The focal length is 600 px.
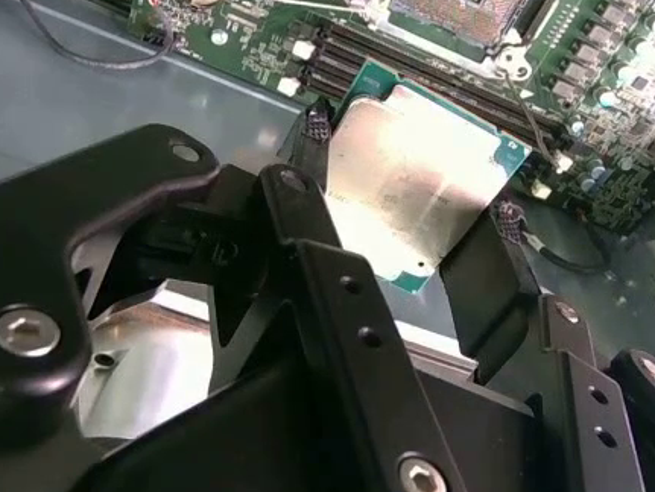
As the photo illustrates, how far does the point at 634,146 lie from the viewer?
1.046ft

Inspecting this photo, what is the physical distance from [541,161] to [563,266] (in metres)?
0.058

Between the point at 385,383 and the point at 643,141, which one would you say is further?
the point at 643,141

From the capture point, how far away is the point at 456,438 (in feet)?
0.273

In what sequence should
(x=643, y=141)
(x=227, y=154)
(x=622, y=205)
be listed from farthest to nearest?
(x=622, y=205) > (x=643, y=141) > (x=227, y=154)

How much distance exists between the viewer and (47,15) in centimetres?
28.2

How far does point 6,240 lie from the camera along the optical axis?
0.245 ft

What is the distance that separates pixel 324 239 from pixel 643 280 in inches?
9.78

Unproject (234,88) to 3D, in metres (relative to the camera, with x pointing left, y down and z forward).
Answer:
(0.047, -0.080, 0.304)

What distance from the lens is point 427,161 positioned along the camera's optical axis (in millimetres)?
146

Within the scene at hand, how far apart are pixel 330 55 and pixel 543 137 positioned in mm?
121

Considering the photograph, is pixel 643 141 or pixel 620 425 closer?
pixel 620 425

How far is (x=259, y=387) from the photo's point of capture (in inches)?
3.06

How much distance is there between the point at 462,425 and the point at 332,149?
7.7 cm

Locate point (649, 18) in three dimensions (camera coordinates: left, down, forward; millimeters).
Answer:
(-154, -109, 275)

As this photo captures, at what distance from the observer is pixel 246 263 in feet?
0.364

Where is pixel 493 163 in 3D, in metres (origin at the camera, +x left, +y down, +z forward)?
(-0.041, -0.021, 0.147)

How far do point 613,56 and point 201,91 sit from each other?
0.670 ft

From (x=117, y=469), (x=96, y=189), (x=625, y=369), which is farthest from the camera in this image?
(x=625, y=369)

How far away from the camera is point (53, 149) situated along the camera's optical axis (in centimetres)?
21.6

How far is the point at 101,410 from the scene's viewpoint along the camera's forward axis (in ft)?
1.322

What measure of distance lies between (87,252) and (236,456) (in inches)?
1.40

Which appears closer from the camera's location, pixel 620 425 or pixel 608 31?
pixel 620 425
